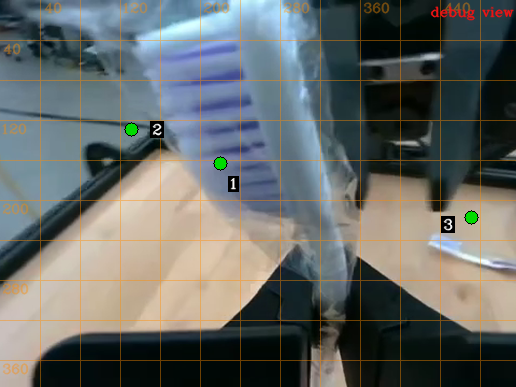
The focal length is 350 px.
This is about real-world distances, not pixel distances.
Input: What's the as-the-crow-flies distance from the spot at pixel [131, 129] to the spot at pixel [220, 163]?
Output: 289.3 centimetres.
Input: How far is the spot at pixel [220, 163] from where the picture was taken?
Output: 7.1 centimetres.
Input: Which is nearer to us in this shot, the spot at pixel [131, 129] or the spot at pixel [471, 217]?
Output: The spot at pixel [471, 217].
